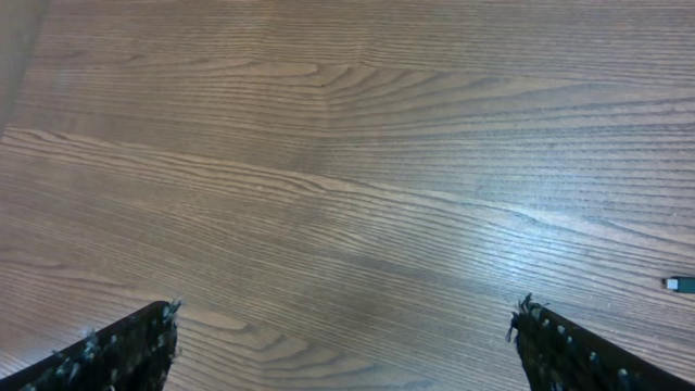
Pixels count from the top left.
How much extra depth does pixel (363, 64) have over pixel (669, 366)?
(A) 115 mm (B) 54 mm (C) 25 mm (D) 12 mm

(A)

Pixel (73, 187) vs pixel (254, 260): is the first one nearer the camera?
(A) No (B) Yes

(A)

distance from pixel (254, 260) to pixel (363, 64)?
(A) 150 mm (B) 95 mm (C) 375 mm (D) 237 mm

(D)

